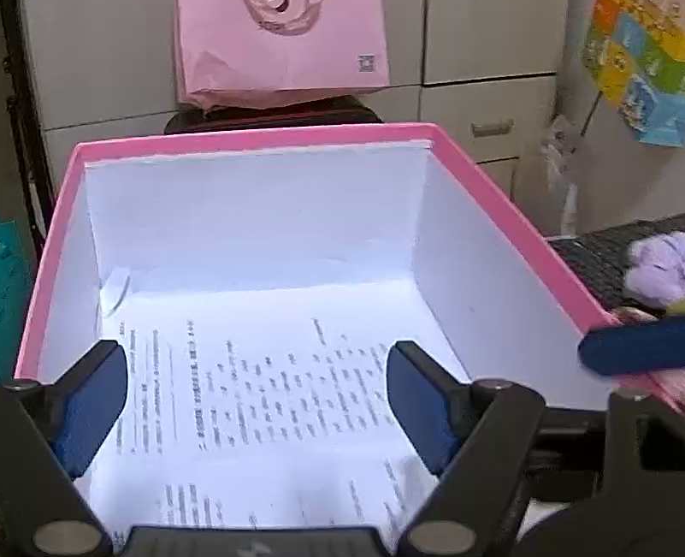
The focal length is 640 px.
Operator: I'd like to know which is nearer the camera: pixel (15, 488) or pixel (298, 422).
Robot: Pixel (15, 488)
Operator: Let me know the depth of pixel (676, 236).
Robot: 40.4 cm
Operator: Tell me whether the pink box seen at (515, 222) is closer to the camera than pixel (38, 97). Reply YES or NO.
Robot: YES
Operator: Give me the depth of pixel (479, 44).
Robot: 116.3 cm
